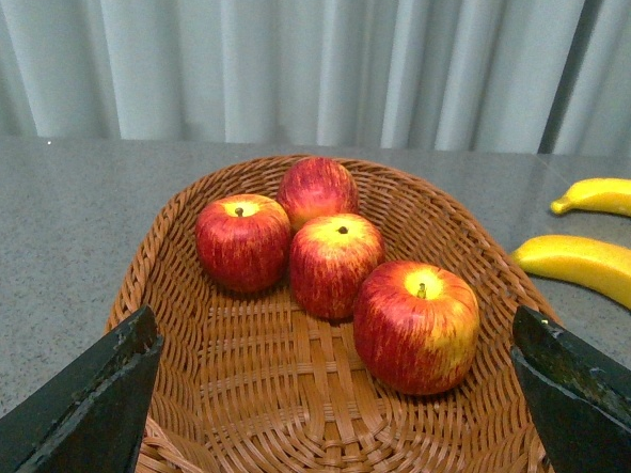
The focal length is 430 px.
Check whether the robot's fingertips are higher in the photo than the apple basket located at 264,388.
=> Yes.
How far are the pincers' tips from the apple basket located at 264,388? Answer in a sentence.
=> The apple basket located at 264,388 is 6.7in away.
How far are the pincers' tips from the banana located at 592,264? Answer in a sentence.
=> The banana located at 592,264 is 13.4in away.
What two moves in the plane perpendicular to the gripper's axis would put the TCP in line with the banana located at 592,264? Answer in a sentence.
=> The in-plane displacement from the gripper axis to the banana located at 592,264 amounts to 9.4in right and 5.2in down.
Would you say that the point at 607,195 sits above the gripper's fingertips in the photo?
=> Yes.
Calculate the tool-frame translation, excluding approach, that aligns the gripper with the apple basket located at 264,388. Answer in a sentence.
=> It's 0.9in left and 5.5in down in the gripper's frame.
